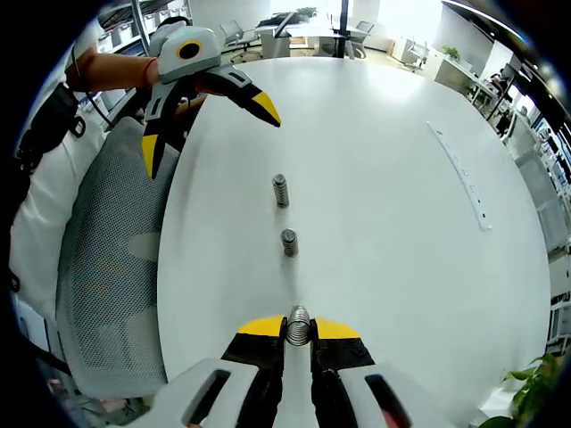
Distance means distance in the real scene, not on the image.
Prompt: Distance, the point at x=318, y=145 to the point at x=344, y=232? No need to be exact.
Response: 155 mm

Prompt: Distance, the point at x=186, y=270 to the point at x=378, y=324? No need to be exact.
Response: 257 mm

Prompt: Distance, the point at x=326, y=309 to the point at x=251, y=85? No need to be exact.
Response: 276 mm

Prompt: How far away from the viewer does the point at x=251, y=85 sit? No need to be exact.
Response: 169 mm

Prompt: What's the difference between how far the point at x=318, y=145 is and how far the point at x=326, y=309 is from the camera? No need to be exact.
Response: 91 mm

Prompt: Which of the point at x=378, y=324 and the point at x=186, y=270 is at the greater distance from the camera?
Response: the point at x=186, y=270

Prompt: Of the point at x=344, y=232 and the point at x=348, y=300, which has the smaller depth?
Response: the point at x=348, y=300

